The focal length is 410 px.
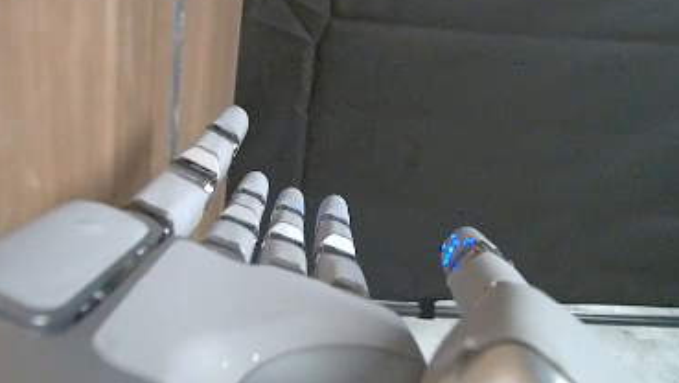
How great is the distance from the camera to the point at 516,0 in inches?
19.36

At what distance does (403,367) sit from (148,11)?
0.576 ft

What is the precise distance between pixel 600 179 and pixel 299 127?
1.404 feet

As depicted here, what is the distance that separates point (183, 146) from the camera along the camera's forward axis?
10.61 inches

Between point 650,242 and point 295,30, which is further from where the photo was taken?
point 650,242

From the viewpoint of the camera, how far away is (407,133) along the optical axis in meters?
0.545

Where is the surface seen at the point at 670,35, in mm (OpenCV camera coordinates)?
(407, -179, 527)

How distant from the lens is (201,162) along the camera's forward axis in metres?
0.112

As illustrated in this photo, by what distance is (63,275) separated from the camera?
0.195 feet

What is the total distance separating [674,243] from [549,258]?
187mm

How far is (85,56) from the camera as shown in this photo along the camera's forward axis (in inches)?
5.01

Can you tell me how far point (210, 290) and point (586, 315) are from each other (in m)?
0.775

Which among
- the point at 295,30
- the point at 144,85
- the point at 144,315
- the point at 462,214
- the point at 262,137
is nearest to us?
the point at 144,315

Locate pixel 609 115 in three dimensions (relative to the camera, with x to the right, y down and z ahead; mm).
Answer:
(354, -94, 561)

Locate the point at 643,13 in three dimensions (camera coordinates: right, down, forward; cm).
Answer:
(36.5, -20.0, 51.3)

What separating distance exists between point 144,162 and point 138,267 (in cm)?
14.9

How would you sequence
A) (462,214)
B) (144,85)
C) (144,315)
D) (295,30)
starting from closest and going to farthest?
1. (144,315)
2. (144,85)
3. (295,30)
4. (462,214)

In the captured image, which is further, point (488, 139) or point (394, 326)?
point (488, 139)

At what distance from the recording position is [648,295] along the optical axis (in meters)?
0.691

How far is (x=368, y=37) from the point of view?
1.610ft

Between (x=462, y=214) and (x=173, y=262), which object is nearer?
(x=173, y=262)

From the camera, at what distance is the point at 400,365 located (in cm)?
6.9

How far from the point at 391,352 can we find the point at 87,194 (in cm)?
12.6
